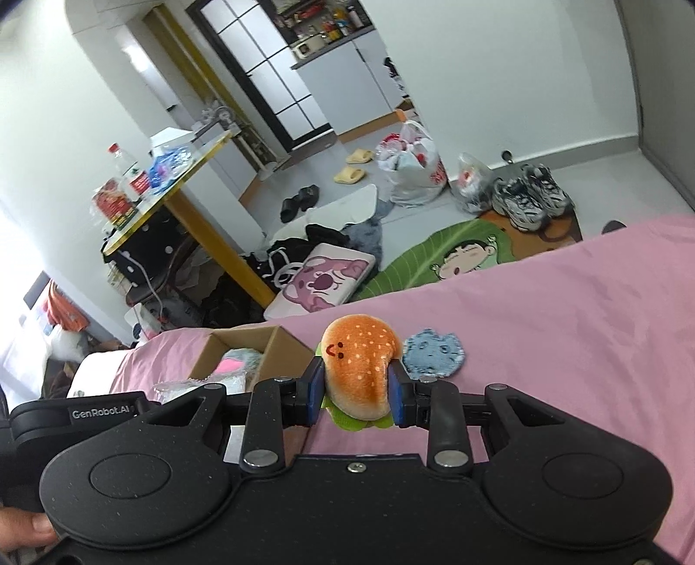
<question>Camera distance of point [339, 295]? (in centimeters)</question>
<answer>~110.0 cm.</answer>
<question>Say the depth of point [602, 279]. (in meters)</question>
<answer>~0.269 m.</answer>
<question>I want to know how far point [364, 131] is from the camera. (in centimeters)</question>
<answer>~229.5 cm.</answer>
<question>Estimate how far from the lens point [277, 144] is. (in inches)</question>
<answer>~114.4 in.</answer>
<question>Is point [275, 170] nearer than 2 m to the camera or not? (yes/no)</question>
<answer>No.</answer>
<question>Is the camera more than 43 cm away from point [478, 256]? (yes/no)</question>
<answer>Yes.</answer>
